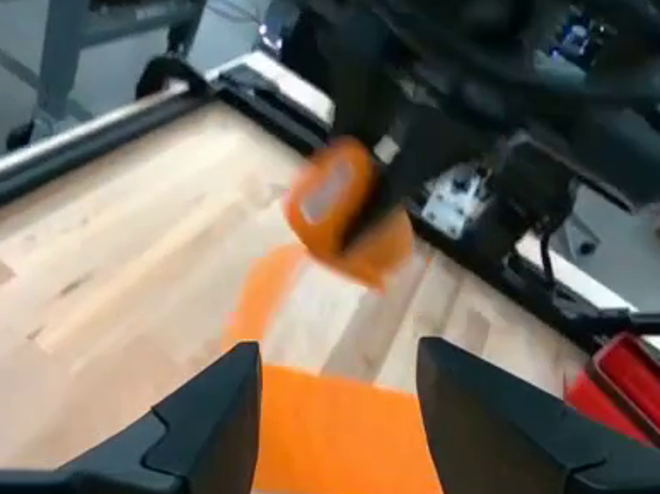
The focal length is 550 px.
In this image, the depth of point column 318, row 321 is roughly 498 mm.
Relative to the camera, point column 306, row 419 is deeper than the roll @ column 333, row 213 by 193 mm.
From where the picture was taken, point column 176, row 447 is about 61 mm away.
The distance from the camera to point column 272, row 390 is 420 mm.
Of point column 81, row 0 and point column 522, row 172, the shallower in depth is point column 522, row 172.
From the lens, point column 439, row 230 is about 665 mm away.
